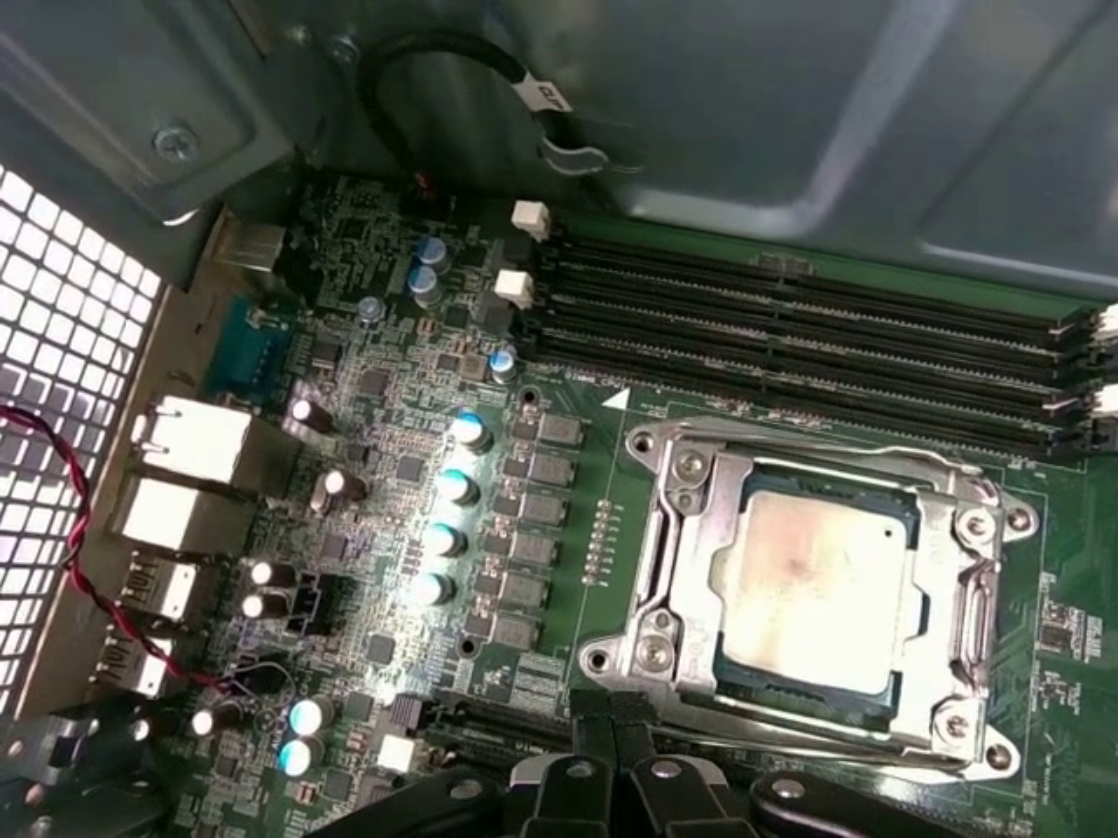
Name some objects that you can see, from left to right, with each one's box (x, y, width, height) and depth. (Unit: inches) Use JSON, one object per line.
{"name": "green motherboard", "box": [161, 176, 957, 662], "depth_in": 7.2}
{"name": "cylindrical capacitor", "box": [190, 702, 56, 36], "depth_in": 6.5}
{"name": "cylindrical capacitor", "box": [241, 592, 49, 28], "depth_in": 6.6}
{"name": "cylindrical capacitor", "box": [250, 560, 49, 28], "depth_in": 6.6}
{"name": "cylindrical capacitor", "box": [278, 737, 47, 42], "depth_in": 6.4}
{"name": "cylindrical capacitor", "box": [288, 697, 47, 40], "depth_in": 6.4}
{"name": "cylindrical capacitor", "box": [290, 398, 44, 37], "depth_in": 7.0}
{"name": "cylindrical capacitor", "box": [323, 470, 44, 31], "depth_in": 6.8}
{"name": "cylindrical capacitor", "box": [356, 297, 30, 28], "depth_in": 7.6}
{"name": "black cable", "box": [356, 30, 229, 162], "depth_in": 6.7}
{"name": "cylindrical capacitor", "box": [407, 265, 35, 42], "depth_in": 7.4}
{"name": "cylindrical capacitor", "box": [409, 573, 45, 35], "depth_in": 6.7}
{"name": "cylindrical capacitor", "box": [416, 236, 35, 38], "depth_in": 7.5}
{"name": "cylindrical capacitor", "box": [423, 522, 43, 35], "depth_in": 6.8}
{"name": "cylindrical capacitor", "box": [437, 468, 42, 38], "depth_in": 6.9}
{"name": "cylindrical capacitor", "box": [451, 410, 42, 42], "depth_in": 7.0}
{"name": "cylindrical capacitor", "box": [487, 346, 32, 38], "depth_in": 7.1}
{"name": "black memory slot", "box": [526, 333, 554, 124], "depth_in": 6.9}
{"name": "black memory slot", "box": [557, 237, 540, 114], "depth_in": 7.2}
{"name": "metal CPU socket bracket", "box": [578, 417, 461, 365], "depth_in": 6.4}

